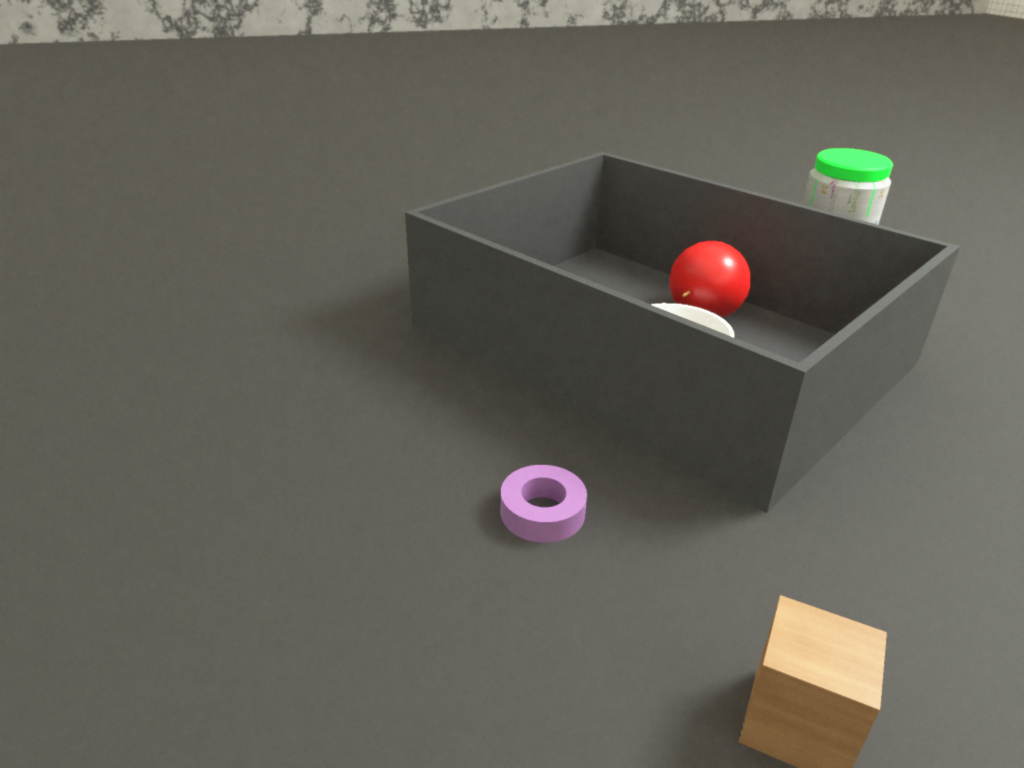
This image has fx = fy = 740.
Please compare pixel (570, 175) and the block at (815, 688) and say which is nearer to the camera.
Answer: the block at (815, 688)
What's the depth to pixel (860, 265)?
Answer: approximately 71.4 centimeters
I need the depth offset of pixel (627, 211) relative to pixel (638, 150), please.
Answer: approximately -44.6 centimeters
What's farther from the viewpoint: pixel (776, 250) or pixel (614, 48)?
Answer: pixel (614, 48)
